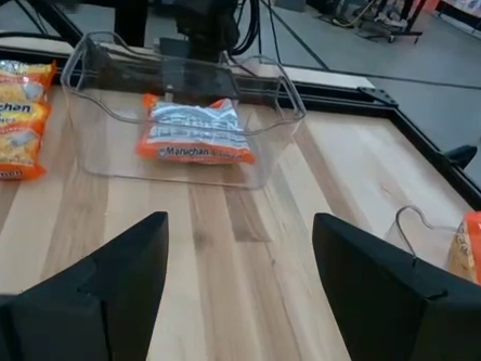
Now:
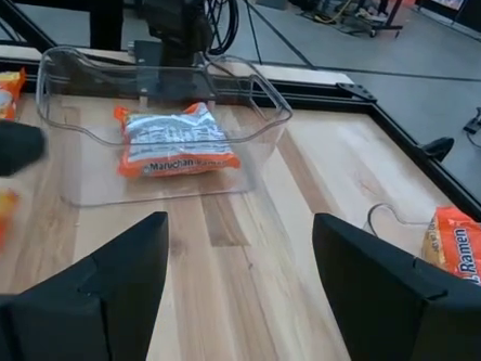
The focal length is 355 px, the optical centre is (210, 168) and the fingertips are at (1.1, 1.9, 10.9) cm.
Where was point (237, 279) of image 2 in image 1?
[260, 275]
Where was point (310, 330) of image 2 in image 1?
[332, 329]
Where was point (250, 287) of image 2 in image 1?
[273, 285]
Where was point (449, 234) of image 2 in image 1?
[478, 238]
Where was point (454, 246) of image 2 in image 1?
out of view
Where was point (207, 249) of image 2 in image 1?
[230, 244]
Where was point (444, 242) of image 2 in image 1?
[474, 246]
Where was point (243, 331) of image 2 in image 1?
[267, 327]
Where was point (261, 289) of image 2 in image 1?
[284, 287]
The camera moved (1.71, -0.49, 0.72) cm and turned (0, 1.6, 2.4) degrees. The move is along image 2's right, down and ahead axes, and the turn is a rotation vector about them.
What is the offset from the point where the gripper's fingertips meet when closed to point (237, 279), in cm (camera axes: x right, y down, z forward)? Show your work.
Same point in image 1: (260, 275)
Lens distortion: small
Without the rotation = (260, 275) rotated by (0, -1.6, -2.4) degrees = (254, 273)
Parallax in x = 254 − 237 = 17 px
Pixels from centre = 254 − 210 = 44 px
Depth = (focal length × move right − pixels from centre × move ahead) / parallax = (355 × 1.71 − 44 × 0.72) / 17 = (607.05 − 31.68) / 17 = 575.37 / 17 = 33.8 cm
Right of the camera = (x − centre x) × depth / focal length = (237 − 210) × 33.8 / 355 = 2.6 cm
Down from the camera = (y − centre y) × depth / focal length = (279 − 168) × 33.8 / 355 = 10.6 cm
From the fingertips = (right, down, depth) − fingertips = (2.6, 10.6, 33.8) − (1.1, 1.9, 10.9) = (1.5, 8.7, 22.9) cm
Is that point where the fingertips would close? no
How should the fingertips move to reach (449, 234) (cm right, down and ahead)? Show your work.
Same point in image 1: (478, 238)
Lens distortion: small, but the point shifts too little to triangulate reliably
Depth ≈ 24.3 cm
Right of the camera ≈ 16.5 cm
Down from the camera ≈ 4.6 cm
From the fingertips = (right, down, depth) − fingertips = (16.5, 4.6, 24.3) − (1.1, 1.9, 10.9) = (15.4, 2.7, 13.4) cm
Is that point where the fingertips would close? no
